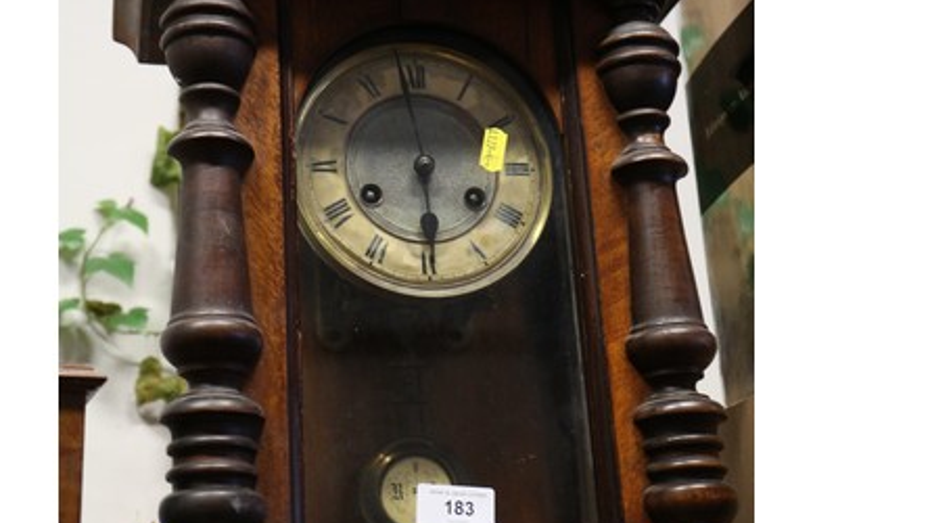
Input: Give me the depth of the clock dial located at (421, 168). Report lengths in meters.
Output: 1.26 m.
Input: Give me the depth of the wooden wall clock located at (423, 281). Report lengths in meters.
Output: 1.25 m.
Input: Give me the depth of the mahogany clock case located at (536, 325). Report lengths in meters.
Output: 1.26 m.
Input: I'd like to know the width of the clock dial located at (421, 168). Report lengths in meters.
Output: 0.14 m.
